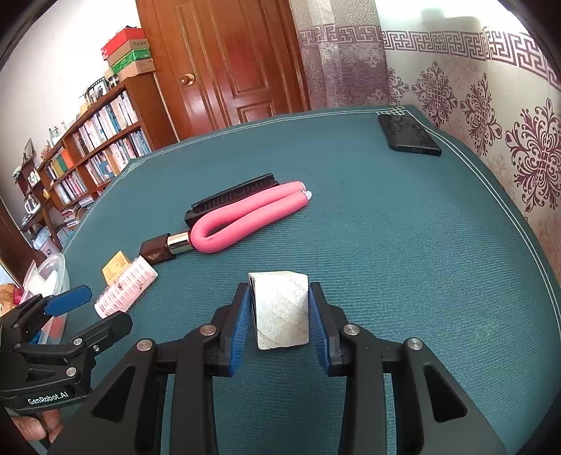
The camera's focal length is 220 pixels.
**Question:** Counting sideways only, which of the black phone or the pink foam curler sits farther from the left side of the frame?
**Answer:** The black phone.

**Question:** If you cut the photo in half but wanted to keep the black phone, which half would you keep, left or right?
**Answer:** Right.

**Question:** In pixel coordinates where y counts downward from the top row, which of the black phone or the pink foam curler has the smaller y value?
**Answer:** The black phone.

**Question:** Suppose the photo is turned upside down. Does the pink foam curler end up nearer the top than the black phone?
**Answer:** Yes.

